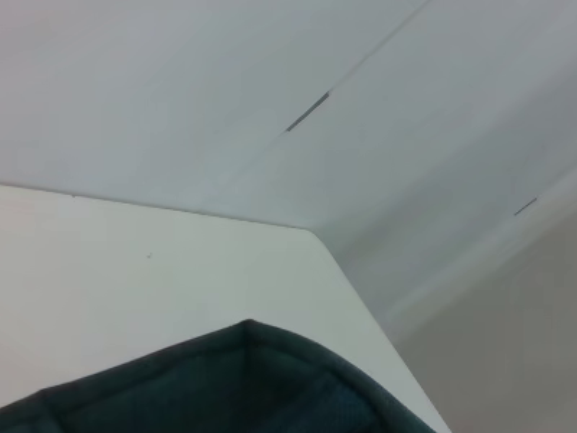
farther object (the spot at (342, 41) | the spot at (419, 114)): The spot at (419, 114).
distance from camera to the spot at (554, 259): 1480 mm.
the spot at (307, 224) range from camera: 871 mm.
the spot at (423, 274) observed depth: 1295 mm.
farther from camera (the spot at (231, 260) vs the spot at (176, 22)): The spot at (231, 260).
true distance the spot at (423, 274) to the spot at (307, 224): 467 mm.
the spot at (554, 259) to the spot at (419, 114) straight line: 795 mm.
